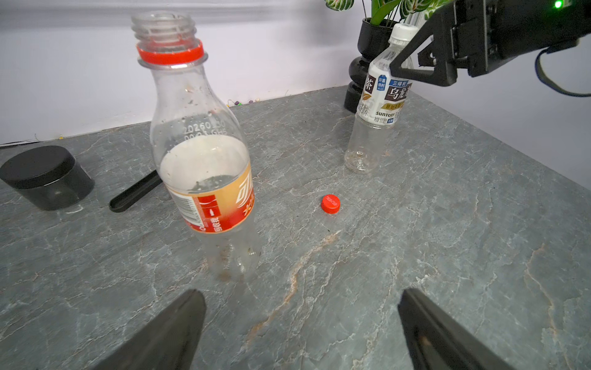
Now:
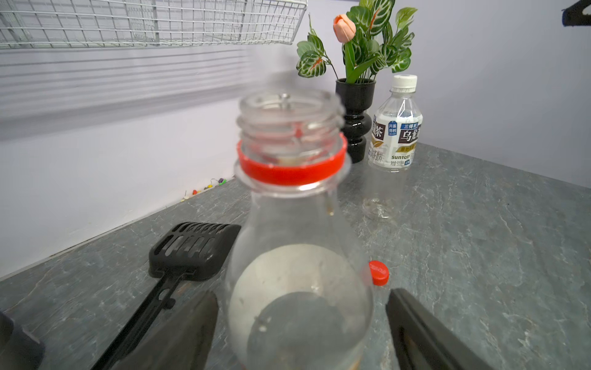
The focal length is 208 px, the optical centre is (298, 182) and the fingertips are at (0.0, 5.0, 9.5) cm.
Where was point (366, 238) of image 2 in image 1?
[337, 178]
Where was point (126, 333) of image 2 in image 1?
[139, 187]
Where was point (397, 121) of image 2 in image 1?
[387, 75]
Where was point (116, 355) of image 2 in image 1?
[130, 196]
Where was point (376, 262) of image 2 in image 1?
[333, 196]
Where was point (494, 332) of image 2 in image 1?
[400, 267]
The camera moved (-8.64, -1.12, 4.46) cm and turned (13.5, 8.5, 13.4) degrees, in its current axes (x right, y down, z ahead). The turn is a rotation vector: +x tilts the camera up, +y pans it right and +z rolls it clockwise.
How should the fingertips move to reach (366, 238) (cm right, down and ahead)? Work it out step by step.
Match in image 1: (337, 178)
Lens distortion: small
Corrected for the turn = (337, 178) rotated by (-13.5, -8.5, -13.4) degrees = (310, 222)
Parallax in x = 310 - 366 = -56 px
Pixels from centre = 310 - 298 = 12 px
Depth = (focal length * move right - pixels from centre * move ahead) / parallax = (208 * (-8.64) - 12 * 4.46) / (-56) = (-1797.12 - 53.52) / (-56) = -1850.64 / (-56) = 33.0 cm
Right of the camera ≈ 10.8 cm
Down from the camera ≈ 8.3 cm
From the fingertips = (right, down, depth) - fingertips = (10.8, 8.3, 33.0) - (0.0, 5.0, 9.5) = (10.8, 3.3, 23.5) cm
Between the fingers? no
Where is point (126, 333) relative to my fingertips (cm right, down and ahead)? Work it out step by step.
Match in image 1: (139, 187)
Lens distortion: small, but non-square pixels can throw off triangulation
Estimated depth ≈ 20.6 cm
Right of the camera ≈ -17.2 cm
Down from the camera ≈ 14.1 cm
From the fingertips = (right, down, depth) - fingertips = (-17.2, 14.1, 20.6) - (0.0, 5.0, 9.5) = (-17.2, 9.1, 11.1) cm
Between the fingers? no
